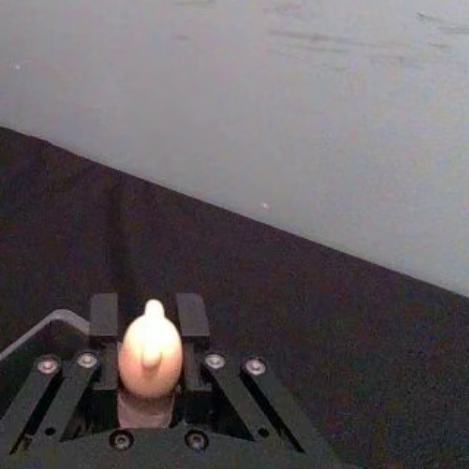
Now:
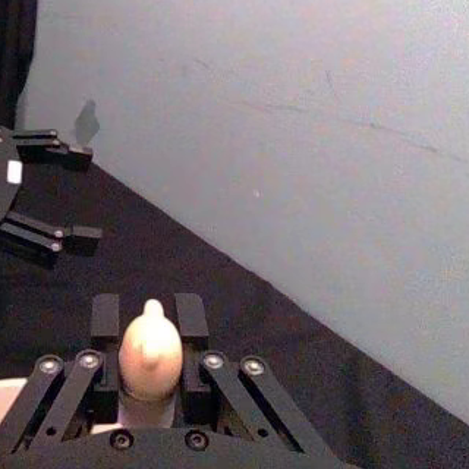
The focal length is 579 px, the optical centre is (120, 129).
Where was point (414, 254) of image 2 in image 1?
[141, 81]
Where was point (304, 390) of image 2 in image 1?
[74, 219]
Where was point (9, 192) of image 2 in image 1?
out of view
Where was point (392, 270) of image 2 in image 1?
[130, 100]
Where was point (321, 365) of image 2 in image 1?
[90, 195]
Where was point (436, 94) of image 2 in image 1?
out of view
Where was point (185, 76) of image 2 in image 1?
out of view
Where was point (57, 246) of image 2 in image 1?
out of view
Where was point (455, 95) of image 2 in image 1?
out of view
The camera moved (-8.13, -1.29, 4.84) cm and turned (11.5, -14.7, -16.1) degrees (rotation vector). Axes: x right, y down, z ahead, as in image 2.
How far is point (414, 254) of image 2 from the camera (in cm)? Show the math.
In image 1: (141, 81)
Lens distortion: small
With the camera's turn undone = (141, 81) rotated by (-11.5, 14.7, 16.1) degrees = (290, 227)
Disparity in x = 290 - 414 = -124 px
Pixels from centre = 290 - 120 = 170 px
Depth = (focal length · move right - pixels from centre · move ahead) / disparity = (579 · (-8.13) - 170 · 4.84) / (-124) = (-4707.27 - 822.8) / (-124) = -5530.07 / (-124) = 44.6 cm
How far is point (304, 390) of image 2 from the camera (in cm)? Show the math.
In image 1: (74, 219)
Lens distortion: small
With the camera's turn undone = (74, 219) rotated by (-11.5, 14.7, 16.1) degrees = (182, 348)
Disparity in x = 182 - 304 = -122 px
Pixels from centre = 182 - 120 = 62 px
Depth = (focal length · move right - pixels from centre · move ahead) / disparity = (579 · (-8.13) - 62 · 4.84) / (-122) = (-4707.27 - 300.08) / (-122) = -5007.35 / (-122) = 41.0 cm
